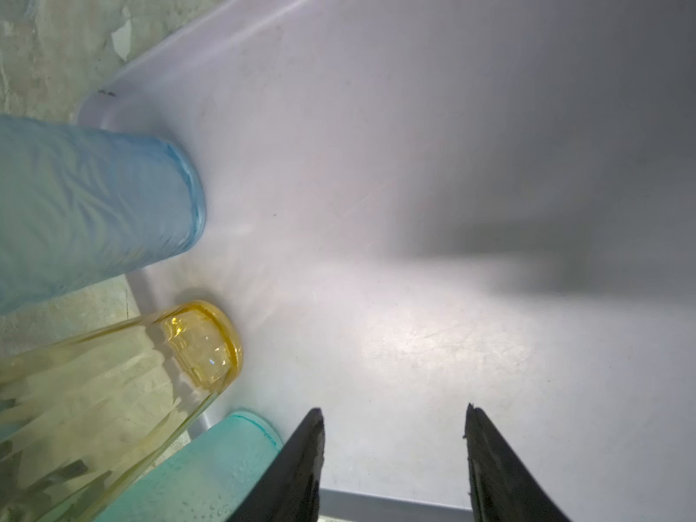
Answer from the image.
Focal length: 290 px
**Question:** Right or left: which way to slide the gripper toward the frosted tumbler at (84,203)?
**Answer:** Left, I think.

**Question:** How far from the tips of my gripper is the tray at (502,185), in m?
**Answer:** roughly 0.094 meters

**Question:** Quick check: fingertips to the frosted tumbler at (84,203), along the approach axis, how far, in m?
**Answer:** Close to 0.053 meters.

